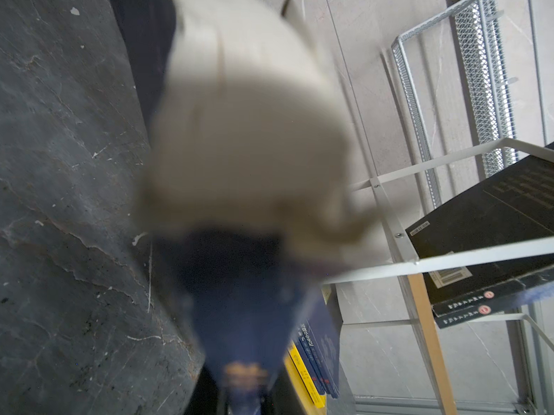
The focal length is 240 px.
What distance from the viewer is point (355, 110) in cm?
50.5

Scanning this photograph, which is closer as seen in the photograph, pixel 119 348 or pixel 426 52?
pixel 119 348

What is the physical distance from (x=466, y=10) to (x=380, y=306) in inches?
22.76

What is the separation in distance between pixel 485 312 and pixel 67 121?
0.381 meters

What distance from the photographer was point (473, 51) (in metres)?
0.424

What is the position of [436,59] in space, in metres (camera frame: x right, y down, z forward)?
(0.274, -0.242, 0.457)

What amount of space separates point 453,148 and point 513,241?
31.8 centimetres

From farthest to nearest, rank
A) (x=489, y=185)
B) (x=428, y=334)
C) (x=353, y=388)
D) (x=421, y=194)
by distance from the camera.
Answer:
1. (x=353, y=388)
2. (x=421, y=194)
3. (x=489, y=185)
4. (x=428, y=334)

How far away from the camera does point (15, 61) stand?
0.467ft

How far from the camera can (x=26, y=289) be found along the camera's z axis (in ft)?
0.393

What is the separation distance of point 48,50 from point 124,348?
8.92 inches

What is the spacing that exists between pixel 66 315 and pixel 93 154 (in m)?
0.116

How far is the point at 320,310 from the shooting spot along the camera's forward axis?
0.372m

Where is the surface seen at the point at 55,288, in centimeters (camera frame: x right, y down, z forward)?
(-14.1, 4.8, 13.2)

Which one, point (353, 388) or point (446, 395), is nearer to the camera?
point (446, 395)

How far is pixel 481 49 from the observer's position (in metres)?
0.419

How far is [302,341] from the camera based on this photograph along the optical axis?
1.052 feet

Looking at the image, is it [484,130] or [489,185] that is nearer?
[489,185]

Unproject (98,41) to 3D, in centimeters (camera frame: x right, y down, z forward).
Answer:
(-17.5, -15.4, 21.2)

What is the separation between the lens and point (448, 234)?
0.978ft

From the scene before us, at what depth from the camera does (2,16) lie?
0.464 ft

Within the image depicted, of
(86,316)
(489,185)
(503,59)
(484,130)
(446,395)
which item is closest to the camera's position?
(86,316)

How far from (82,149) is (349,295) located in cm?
65.5
